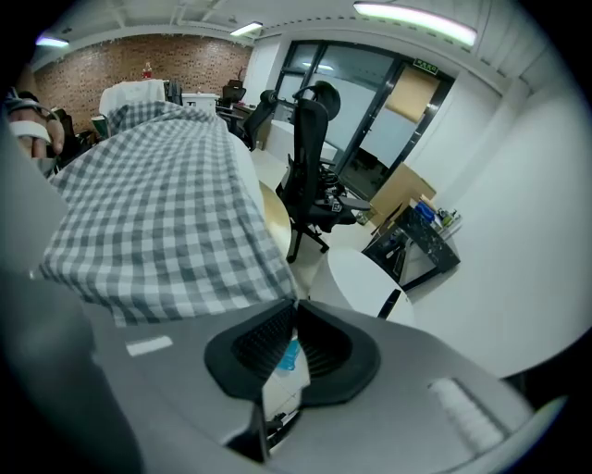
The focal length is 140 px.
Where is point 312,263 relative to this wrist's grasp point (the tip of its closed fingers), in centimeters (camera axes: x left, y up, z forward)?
(-14.6, -22.5, 112.9)

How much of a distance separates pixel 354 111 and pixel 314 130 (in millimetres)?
2389

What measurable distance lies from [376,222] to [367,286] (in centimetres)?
168.4

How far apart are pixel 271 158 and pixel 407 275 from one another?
2.644 meters

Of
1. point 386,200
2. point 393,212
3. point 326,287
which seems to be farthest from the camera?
point 386,200

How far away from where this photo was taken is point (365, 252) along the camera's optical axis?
40.98 inches

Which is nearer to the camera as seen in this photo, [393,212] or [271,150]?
[393,212]

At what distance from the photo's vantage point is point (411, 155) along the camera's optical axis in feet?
4.723

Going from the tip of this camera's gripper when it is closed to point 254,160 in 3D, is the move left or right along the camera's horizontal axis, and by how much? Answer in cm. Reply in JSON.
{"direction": "left", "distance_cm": 69.0}

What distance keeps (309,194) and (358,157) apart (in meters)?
2.156

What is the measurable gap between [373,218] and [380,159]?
1.019 meters

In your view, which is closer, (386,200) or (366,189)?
(386,200)

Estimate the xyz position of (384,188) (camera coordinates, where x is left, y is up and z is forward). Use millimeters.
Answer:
(-1302, 655, 1835)

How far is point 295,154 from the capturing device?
89.6 centimetres

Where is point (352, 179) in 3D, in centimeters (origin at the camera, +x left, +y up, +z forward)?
(-107.7, 102.3, 248.7)

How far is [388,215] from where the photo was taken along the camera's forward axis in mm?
1900

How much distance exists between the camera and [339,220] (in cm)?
85.1

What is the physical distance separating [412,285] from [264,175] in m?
2.113

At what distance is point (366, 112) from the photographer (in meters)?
1.744

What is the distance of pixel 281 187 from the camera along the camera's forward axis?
0.944 meters

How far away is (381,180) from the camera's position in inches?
83.48

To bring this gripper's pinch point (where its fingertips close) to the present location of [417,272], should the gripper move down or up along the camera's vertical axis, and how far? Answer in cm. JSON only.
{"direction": "down", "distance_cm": 27.8}

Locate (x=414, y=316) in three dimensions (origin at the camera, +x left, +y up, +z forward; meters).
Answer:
(-0.697, -0.494, 0.606)

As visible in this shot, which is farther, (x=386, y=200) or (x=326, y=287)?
(x=386, y=200)

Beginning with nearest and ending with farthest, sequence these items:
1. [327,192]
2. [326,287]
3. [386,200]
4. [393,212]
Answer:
[326,287], [327,192], [393,212], [386,200]

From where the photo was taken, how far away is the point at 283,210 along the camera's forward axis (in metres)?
0.476

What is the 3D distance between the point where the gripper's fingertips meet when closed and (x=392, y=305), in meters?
0.771
